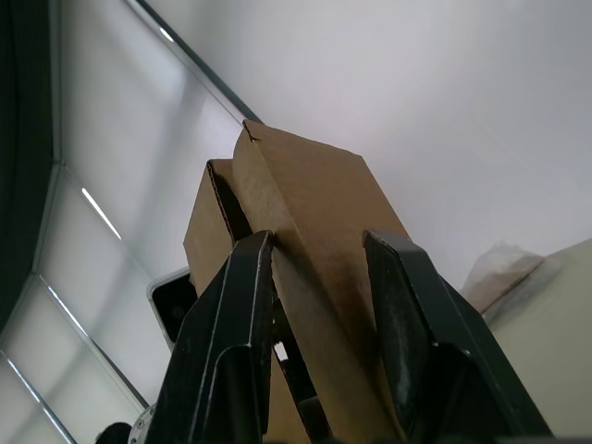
greater camera distance (point (539, 283), point (182, 61)): Point (182, 61)
point (315, 261)/point (531, 267) closer to camera: Point (315, 261)
Euclidean point (531, 267)–point (264, 394): 560 mm
spatial distance point (182, 61) to point (315, 261): 1079 mm
depth at point (328, 350): 90 mm
point (264, 394) depth value: 64 mm
